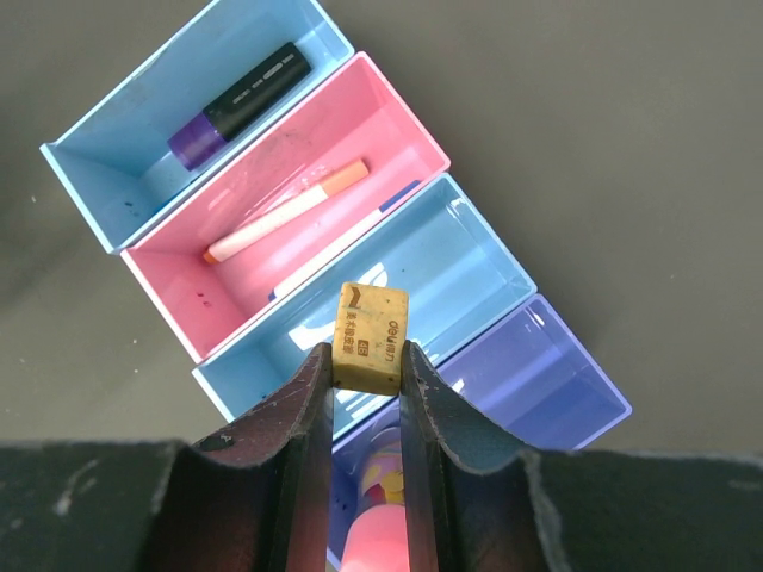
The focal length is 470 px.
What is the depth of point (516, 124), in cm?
29.4
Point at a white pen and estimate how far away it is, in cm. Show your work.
Position in the image: (286, 212)
Edges: (206, 259), (366, 166)
Apparent span = √((366 - 206)² + (259 - 166)²) = 185 px
True span ≈ 12.1 cm
Depth = focal length × true span / apparent span = 470 × 12.1 / 185 = 30.7 cm
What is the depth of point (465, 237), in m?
0.295
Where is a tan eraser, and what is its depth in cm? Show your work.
Position in the image: (370, 337)
Edges: (363, 390), (375, 286)
Apparent span = √((375 - 363)² + (390 - 286)²) = 105 px
True span ≈ 3.3 cm
Depth = focal length × true span / apparent span = 470 × 3.3 / 105 = 14.8 cm
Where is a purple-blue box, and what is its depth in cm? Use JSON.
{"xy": [549, 387], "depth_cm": 29.2}
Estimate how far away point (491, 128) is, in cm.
29.6
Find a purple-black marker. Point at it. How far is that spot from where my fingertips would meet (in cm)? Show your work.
Where the fingertips would meet: pixel (369, 353), depth ≈ 14.9 cm
Purple-black marker: pixel (239, 105), depth ≈ 29.9 cm
Ahead = object depth - fingertip depth = 29.9 - 14.9 = 15.0 cm
Right of the fingertips ≈ -8.8 cm
Down from the fingertips ≈ -13.9 cm
Total distance = √(ahead² + right² + down²) = √(15.0² + (-8.8)² + (-13.9)²) = 22.3 cm
